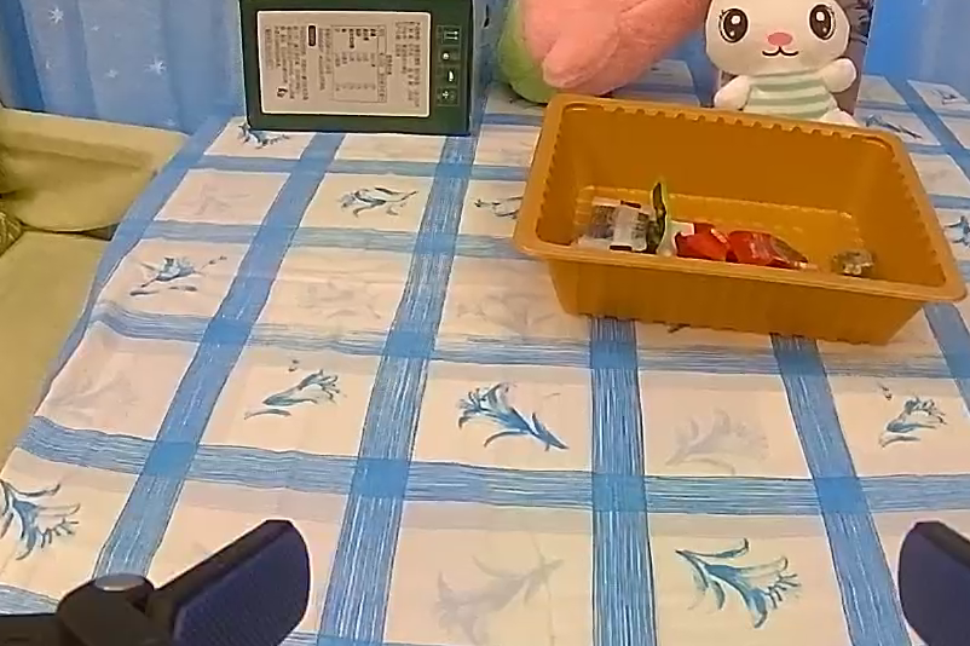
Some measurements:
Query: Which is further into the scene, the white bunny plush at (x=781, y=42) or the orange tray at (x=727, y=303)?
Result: white bunny plush
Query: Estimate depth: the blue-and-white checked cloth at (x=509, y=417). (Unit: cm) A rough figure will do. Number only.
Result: 50
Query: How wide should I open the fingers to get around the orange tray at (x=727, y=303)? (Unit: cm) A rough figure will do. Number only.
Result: 28
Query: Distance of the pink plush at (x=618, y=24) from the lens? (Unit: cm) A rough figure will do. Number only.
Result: 80
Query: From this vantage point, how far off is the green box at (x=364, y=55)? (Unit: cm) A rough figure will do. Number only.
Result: 74
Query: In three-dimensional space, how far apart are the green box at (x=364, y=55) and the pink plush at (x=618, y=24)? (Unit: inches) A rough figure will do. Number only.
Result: 9
